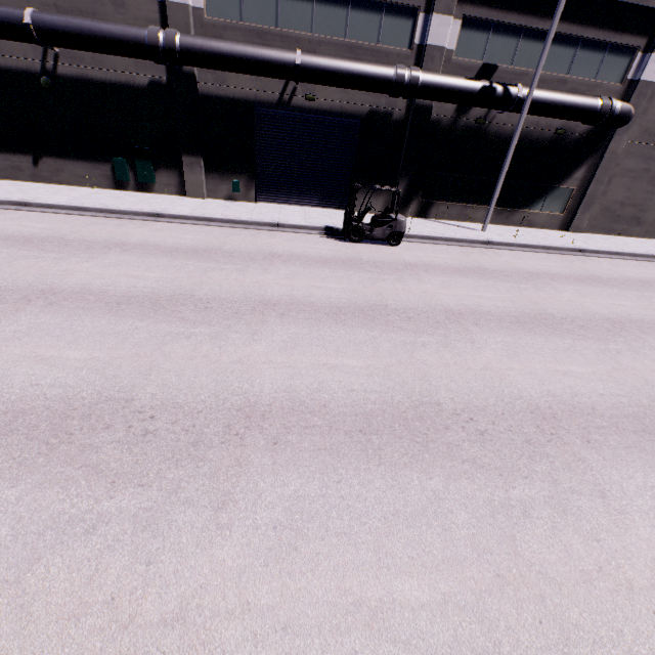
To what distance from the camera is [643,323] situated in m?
9.67

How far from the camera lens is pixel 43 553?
3213 mm

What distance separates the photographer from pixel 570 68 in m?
15.8

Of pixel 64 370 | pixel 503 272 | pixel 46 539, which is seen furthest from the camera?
pixel 503 272

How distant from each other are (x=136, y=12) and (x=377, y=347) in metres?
17.2

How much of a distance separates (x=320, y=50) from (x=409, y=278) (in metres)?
11.7

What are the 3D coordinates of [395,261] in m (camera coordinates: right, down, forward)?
(2.55, -2.48, 12.29)

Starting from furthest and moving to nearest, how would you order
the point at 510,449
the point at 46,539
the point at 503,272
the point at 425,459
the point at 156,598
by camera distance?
the point at 503,272
the point at 510,449
the point at 425,459
the point at 46,539
the point at 156,598

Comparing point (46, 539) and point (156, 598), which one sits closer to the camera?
point (156, 598)

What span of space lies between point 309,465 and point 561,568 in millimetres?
3022

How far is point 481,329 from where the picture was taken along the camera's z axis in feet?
27.2

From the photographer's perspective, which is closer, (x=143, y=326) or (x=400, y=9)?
(x=143, y=326)

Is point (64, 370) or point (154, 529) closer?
point (154, 529)

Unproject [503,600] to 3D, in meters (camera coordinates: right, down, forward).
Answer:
(1.76, 2.73, 3.28)

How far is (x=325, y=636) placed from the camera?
290 cm

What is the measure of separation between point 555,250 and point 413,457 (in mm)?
16395

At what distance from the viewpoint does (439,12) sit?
14.1 metres

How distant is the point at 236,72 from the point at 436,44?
893 centimetres

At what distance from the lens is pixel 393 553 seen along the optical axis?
355 centimetres

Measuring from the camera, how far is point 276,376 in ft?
19.3

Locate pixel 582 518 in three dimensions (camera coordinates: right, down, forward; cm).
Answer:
(322, 241, 413)

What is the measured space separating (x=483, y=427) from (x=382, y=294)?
16.5ft

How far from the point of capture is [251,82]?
1490 centimetres
